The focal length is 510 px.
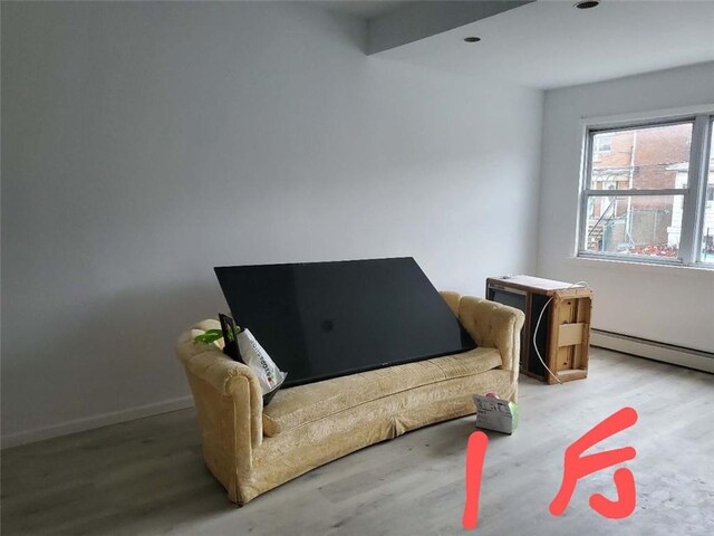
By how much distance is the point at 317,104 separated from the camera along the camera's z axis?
3.43 m

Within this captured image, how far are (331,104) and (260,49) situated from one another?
59 centimetres

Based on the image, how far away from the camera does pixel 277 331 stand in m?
2.73

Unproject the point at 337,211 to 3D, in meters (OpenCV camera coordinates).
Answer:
(-0.14, -0.40, 3.62)

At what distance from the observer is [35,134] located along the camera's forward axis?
254cm

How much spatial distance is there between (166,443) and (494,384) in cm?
186

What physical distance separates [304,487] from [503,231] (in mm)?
3158

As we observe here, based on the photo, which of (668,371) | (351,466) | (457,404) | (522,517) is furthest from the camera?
(668,371)

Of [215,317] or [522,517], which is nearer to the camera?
[522,517]

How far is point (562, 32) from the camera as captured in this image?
307 cm

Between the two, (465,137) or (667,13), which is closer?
(667,13)

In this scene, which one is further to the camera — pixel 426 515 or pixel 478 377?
pixel 478 377

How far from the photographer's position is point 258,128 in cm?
321

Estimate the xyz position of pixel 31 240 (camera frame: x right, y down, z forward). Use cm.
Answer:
(-163, -14, 258)

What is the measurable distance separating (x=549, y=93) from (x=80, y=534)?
4.81 meters

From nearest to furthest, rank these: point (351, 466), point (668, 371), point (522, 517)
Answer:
1. point (522, 517)
2. point (351, 466)
3. point (668, 371)

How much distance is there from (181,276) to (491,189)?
2.78 meters

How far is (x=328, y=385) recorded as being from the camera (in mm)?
2488

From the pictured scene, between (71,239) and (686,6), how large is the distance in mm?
3441

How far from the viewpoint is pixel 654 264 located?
165 inches

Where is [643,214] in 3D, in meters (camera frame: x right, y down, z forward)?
(2.42, -0.45, 4.34)

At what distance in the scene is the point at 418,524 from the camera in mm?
2035

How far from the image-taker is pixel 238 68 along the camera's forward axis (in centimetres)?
309
